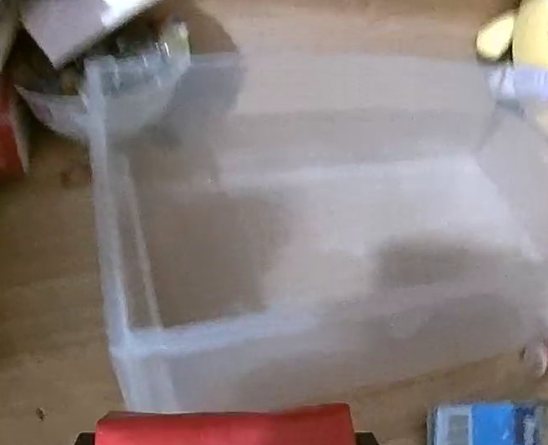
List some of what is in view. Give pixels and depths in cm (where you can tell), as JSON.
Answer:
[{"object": "blue box", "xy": [480, 437], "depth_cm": 18.4}, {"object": "clear plastic bin", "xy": [363, 245]}]

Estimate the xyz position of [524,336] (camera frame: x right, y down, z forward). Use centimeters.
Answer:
(12.2, 5.0, 22.2)

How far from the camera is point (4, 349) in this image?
0.200m

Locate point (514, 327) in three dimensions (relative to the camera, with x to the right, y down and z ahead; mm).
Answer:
(107, 42, 205)

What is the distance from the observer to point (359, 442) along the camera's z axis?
0.325ft

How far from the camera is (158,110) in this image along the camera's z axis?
0.841 ft

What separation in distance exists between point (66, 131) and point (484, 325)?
239 millimetres

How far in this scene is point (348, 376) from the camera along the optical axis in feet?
0.622

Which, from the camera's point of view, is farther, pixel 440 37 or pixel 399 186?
pixel 440 37

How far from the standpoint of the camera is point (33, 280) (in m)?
0.230

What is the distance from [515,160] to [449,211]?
6.1 cm

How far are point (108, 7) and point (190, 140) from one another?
0.089 meters

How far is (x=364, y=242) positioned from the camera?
0.272 metres

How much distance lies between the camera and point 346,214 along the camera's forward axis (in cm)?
28.6

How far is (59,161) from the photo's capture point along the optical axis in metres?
0.293

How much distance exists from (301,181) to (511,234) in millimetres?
135

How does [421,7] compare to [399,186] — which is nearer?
[399,186]

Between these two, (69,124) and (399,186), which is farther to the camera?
(399,186)
